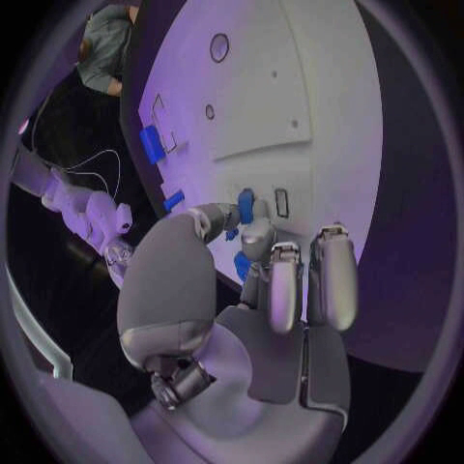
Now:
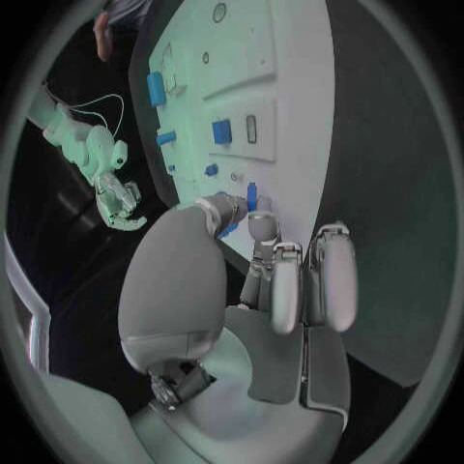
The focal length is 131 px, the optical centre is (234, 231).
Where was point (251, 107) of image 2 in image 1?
[281, 176]
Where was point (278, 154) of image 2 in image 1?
[314, 226]
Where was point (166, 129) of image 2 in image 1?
[172, 188]
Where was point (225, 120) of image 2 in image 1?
[246, 188]
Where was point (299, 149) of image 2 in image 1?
[337, 221]
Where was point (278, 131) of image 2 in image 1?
[314, 204]
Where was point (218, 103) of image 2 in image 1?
[234, 167]
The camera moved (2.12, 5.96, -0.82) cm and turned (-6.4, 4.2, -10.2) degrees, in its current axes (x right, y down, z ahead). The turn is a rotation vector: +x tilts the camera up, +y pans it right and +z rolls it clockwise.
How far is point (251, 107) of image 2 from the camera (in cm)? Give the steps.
Match in image 1: (281, 176)
Lens distortion: too large to triangulate
Depth by eye ≈ 11.0 cm
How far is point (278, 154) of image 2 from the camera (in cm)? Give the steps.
Match in image 1: (314, 226)
Lens distortion: too large to triangulate
Depth by eye ≈ 12.1 cm
